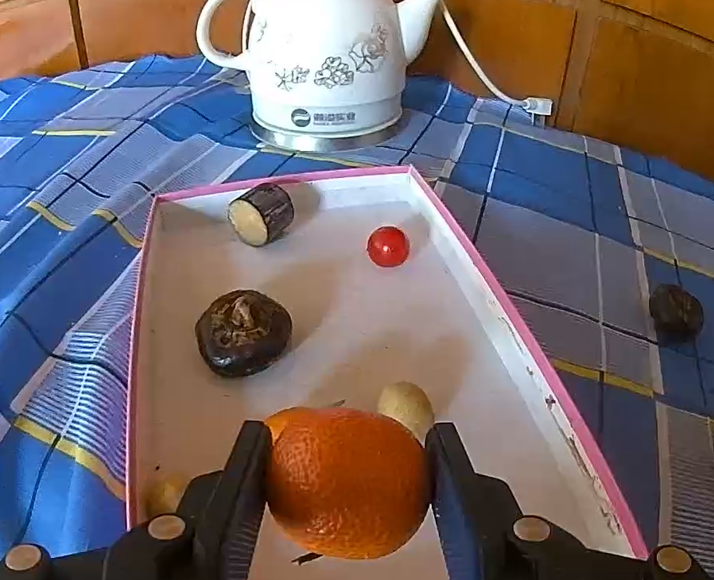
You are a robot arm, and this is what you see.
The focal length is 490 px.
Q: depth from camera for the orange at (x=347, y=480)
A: I'd estimate 9.3 centimetres.
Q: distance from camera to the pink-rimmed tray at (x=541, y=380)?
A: About 21.6 centimetres from the camera.
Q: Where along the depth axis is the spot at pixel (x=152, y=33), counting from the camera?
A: Close to 62.6 centimetres.
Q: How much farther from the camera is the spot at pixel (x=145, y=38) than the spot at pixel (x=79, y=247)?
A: It's 34.4 centimetres deeper.
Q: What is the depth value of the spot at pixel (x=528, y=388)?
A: About 22.8 centimetres.
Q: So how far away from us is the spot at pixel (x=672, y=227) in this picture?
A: It's about 38.2 centimetres away.
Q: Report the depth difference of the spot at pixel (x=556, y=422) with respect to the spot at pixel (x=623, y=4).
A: Something like -21.0 centimetres.
